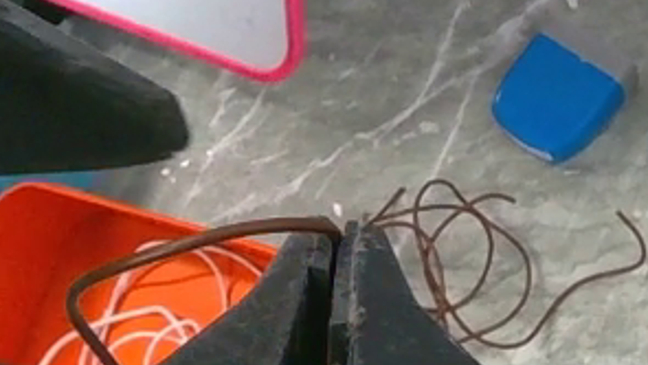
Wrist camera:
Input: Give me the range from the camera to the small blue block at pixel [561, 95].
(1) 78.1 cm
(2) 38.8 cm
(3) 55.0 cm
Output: 2
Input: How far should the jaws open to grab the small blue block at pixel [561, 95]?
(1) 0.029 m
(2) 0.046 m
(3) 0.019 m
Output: 2
